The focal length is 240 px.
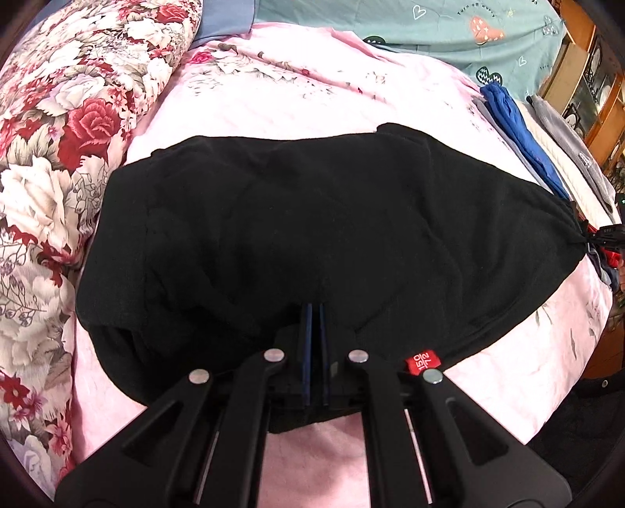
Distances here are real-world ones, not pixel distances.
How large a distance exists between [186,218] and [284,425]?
0.395 feet

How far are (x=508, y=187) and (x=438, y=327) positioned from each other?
0.252m

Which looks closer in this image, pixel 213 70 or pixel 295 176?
pixel 295 176

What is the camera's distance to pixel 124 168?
12.3 centimetres

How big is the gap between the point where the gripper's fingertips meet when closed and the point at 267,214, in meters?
0.061

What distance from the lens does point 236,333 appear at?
109 mm

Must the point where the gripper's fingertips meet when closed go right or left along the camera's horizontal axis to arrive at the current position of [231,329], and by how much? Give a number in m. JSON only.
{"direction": "left", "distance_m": 0.039}

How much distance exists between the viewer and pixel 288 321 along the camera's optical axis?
0.118m

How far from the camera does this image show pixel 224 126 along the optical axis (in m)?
0.218

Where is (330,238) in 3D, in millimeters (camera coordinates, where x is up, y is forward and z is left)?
(6, 143, -11)

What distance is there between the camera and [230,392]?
0.064 meters

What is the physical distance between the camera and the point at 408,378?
6.9 cm

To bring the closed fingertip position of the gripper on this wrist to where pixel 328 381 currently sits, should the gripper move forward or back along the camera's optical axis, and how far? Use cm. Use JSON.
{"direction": "back", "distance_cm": 6.0}

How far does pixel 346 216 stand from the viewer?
6.14 inches

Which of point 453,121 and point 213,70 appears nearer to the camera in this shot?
point 213,70

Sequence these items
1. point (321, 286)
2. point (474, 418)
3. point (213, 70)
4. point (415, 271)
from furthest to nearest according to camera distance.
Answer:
point (213, 70) > point (415, 271) > point (321, 286) > point (474, 418)

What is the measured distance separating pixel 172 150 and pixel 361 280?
15.6 cm

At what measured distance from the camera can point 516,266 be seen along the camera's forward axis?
172 mm

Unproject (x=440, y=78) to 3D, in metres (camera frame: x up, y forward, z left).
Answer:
(0.448, 0.447, -0.338)

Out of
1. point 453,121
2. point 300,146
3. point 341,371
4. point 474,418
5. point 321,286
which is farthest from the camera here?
point 453,121

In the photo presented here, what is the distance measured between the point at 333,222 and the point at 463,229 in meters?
0.127

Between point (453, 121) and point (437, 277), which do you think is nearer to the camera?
point (437, 277)

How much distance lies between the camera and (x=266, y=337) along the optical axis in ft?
0.365

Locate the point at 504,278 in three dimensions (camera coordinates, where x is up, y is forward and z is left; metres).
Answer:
(-0.027, 0.161, -0.170)

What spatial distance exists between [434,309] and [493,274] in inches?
3.17

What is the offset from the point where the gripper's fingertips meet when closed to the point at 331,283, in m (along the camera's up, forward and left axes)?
(0.015, 0.001, -0.011)

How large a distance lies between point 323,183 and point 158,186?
0.110 meters
